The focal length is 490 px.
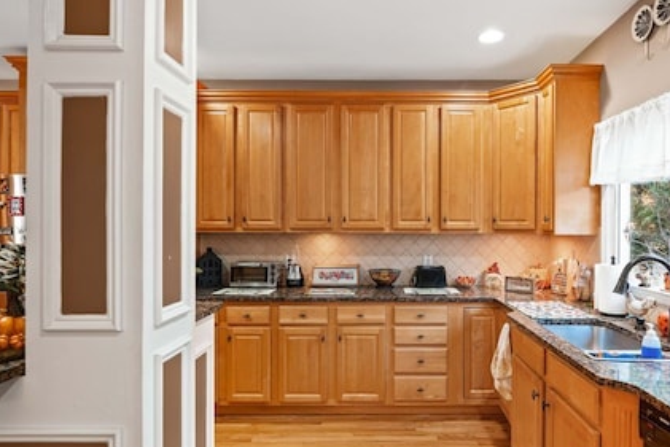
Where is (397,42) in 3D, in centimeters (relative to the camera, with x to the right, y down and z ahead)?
(45, -128, 339)

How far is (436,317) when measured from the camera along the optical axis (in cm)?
362

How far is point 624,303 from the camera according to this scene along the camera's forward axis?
2.58 meters

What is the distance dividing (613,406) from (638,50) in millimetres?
2154

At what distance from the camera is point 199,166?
4.15 metres

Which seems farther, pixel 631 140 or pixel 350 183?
pixel 350 183

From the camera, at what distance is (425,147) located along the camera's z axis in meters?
3.95

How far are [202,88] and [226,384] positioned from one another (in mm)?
2427

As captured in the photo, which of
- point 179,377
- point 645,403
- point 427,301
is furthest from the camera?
point 427,301

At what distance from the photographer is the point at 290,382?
147 inches

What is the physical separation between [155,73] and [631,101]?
2656 mm

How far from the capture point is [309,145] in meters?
4.05

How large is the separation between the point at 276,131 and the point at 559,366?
2891 millimetres

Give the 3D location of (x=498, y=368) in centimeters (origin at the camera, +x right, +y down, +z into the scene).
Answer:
(102, 90, 291)

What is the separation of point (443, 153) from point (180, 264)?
107 inches

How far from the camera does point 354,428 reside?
352 centimetres

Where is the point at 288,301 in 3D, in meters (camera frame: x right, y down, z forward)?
(-0.33, 0.59, 3.72)

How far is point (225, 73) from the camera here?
14.0ft

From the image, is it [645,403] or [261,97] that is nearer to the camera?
[645,403]

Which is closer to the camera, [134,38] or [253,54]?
[134,38]

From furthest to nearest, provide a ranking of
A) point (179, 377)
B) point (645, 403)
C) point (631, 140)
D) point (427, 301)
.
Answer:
point (427, 301) > point (631, 140) > point (179, 377) > point (645, 403)

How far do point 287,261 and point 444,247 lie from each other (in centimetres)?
140

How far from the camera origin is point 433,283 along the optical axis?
13.2 ft
